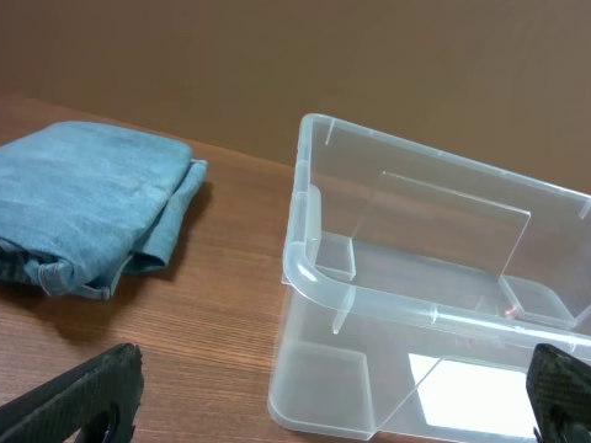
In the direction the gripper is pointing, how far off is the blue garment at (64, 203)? Roughly 8.3 in.
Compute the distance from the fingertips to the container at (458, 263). Roughly 17.0 in.
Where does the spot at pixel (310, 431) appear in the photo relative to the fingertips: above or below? Below.
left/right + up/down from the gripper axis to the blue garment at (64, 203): 8.4 in left; 2.0 in down.
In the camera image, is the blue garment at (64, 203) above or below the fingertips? Above.
